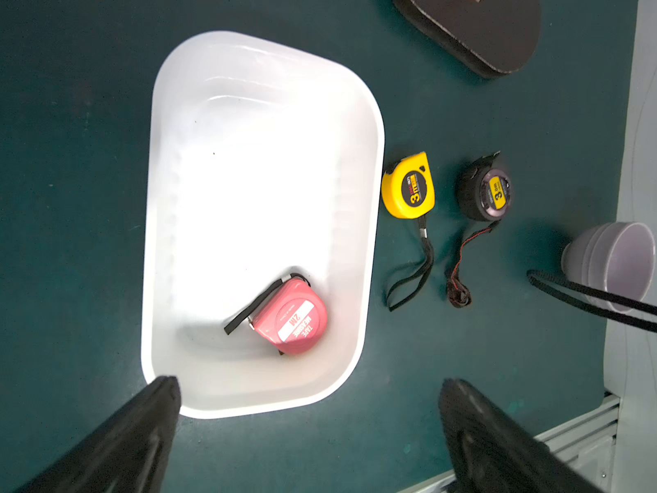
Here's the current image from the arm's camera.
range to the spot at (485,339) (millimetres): 385
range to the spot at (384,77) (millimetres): 279
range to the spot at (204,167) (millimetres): 224
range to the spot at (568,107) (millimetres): 392
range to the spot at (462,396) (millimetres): 89
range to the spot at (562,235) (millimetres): 421
